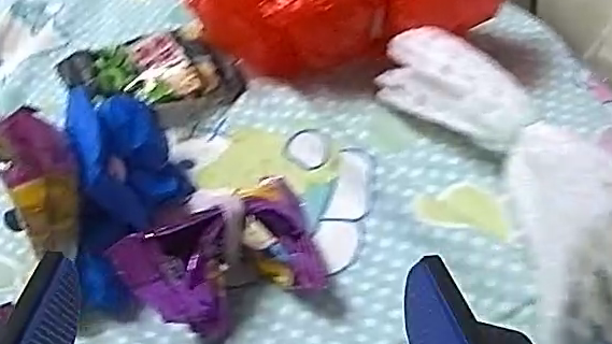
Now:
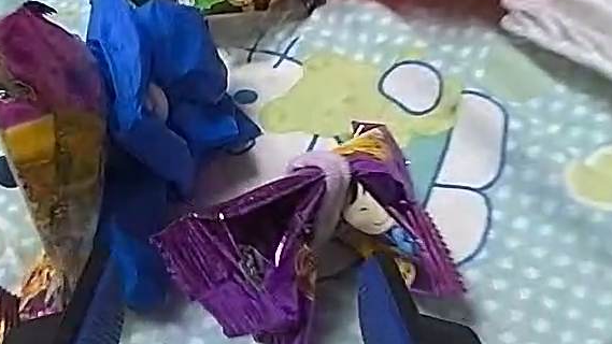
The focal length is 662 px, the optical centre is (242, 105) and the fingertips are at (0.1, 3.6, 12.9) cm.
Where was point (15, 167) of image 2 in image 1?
[21, 214]
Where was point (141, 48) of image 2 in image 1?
[100, 133]
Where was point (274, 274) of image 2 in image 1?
[191, 277]
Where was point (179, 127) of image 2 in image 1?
[134, 186]
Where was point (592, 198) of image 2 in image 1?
[435, 219]
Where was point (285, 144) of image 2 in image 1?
[213, 196]
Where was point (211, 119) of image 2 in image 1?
[159, 180]
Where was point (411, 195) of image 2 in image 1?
[303, 227]
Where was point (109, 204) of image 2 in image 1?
[83, 238]
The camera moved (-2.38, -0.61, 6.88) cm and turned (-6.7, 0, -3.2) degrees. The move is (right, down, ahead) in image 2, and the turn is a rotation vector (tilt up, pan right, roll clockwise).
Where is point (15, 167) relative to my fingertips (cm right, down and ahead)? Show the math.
Same point in image 1: (21, 214)
Lens distortion: too large to triangulate
Depth ≈ 13.5 cm
Right of the camera ≈ -4.8 cm
Down from the camera ≈ 1.3 cm
From the fingertips = (right, down, depth) − fingertips = (-4.8, 1.3, 13.5) − (0.1, 3.6, 12.9) = (-4.9, -2.3, 0.6) cm
Between the fingers? no
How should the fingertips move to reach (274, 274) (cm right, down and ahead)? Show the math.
Same point in image 1: (191, 277)
Lens distortion: small
Without the rotation = (191, 277) rotated by (6.7, 0, 3.2) degrees = (185, 193)
Shift in x = 185 − 274 = -89 px
Pixels from centre = 185 − 242 = -57 px
Depth = (focal length × move right − pixels from centre × move ahead) / shift = (662 × (-2.38) − (-57) × 6.88) / (-89) = (-1575.56 − (-392.16)) / (-89) = -1183.4 / (-89) = 13.3 cm
Right of the camera = (x − centre x) × depth / focal length = (274 − 242) × 13.3 / 662 = 0.6 cm
Down from the camera = (y − centre y) × depth / focal length = (274 − 105) × 13.3 / 662 = 3.4 cm
From the fingertips = (right, down, depth) − fingertips = (0.6, 3.4, 13.3) − (0.1, 3.6, 12.9) = (0.5, -0.2, 0.4) cm
Between the fingers? yes
